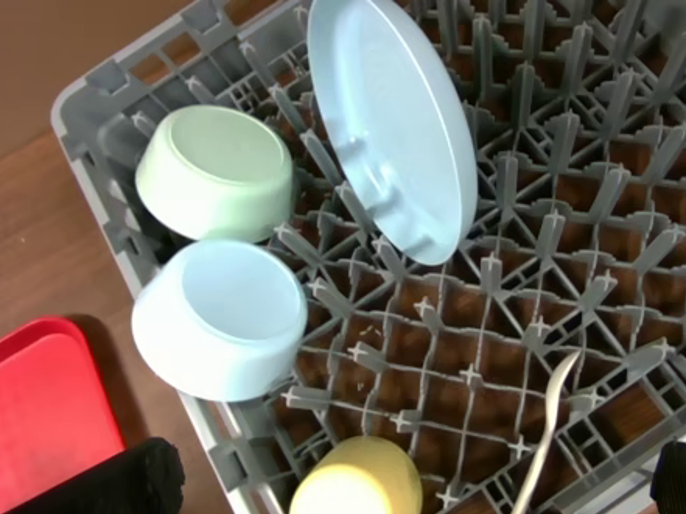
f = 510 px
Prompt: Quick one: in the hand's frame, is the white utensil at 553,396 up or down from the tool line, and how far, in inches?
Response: 5.7 inches down.

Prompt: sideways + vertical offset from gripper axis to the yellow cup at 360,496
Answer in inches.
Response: 1.2 inches left; 5.8 inches down.

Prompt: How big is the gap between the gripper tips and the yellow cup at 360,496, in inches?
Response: 7.7 inches.

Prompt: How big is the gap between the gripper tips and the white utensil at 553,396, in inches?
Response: 10.7 inches.

